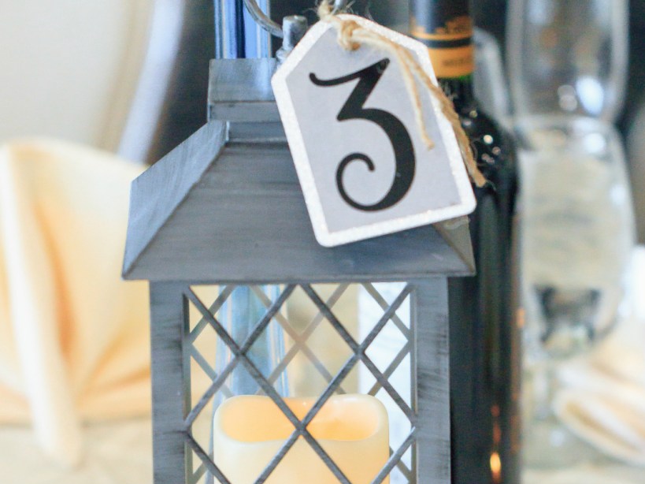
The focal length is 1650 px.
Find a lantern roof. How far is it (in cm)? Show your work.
Location: (257, 206)
Edges: (144, 173), (472, 273)
Apparent size = sqrt((472 - 144)^2 + (273 - 173)^2) = 343 px
Real size: about 13.2 cm
Distance = focal length * real size / apparent size = 1650 * 13.2 / 343 = 63.5 cm
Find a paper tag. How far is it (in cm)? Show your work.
Location: (366, 139)
Edges: (308, 33), (415, 225)
Apparent size = sqrt((415 - 308)^2 + (225 - 33)^2) = 220 px
Real size: about 8.4 cm
Distance = focal length * real size / apparent size = 1650 * 8.4 / 220 = 63.0 cm
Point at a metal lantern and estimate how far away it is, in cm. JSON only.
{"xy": [294, 468], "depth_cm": 67.3}
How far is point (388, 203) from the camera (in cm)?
62.5
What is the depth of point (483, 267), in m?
0.89
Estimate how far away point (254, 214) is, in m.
0.63
